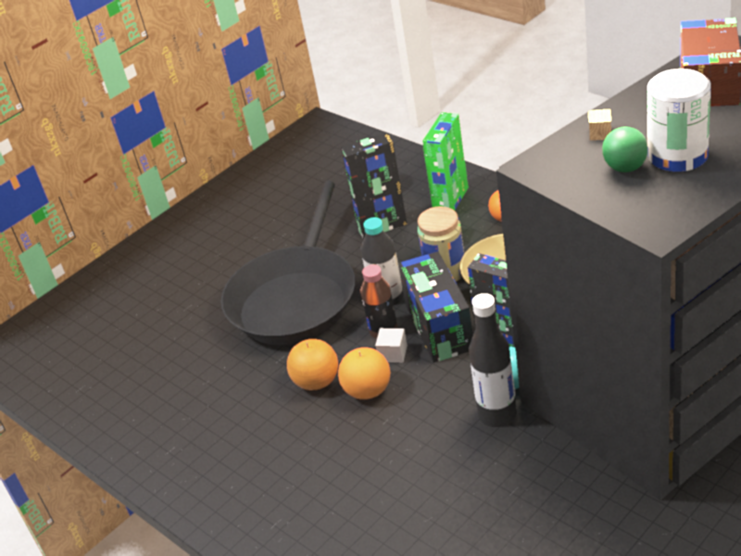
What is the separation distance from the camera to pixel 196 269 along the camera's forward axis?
85.64 inches

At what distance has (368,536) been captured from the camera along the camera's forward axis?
64.18 inches

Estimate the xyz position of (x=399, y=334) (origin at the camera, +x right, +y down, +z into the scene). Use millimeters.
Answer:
(48, 94, 1884)

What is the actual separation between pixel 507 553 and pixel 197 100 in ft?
3.835

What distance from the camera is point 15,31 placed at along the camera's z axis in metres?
1.953

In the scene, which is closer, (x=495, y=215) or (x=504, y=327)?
(x=504, y=327)

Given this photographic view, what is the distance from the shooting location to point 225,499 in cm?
172.5

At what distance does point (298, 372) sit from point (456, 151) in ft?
1.878

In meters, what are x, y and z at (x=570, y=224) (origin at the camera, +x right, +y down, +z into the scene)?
(0.250, -0.067, 1.435)

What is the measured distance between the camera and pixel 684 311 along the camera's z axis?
4.585 feet

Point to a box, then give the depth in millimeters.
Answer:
[436, 306], 1840 millimeters

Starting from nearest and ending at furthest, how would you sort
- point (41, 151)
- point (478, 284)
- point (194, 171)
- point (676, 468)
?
point (676, 468) → point (478, 284) → point (41, 151) → point (194, 171)

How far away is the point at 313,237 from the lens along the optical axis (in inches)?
83.24

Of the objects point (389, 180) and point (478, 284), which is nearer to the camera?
point (478, 284)

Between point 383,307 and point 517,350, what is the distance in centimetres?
28.0

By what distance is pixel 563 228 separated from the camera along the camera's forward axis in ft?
4.760

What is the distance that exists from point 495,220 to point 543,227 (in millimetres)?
661

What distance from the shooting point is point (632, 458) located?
160.1 cm
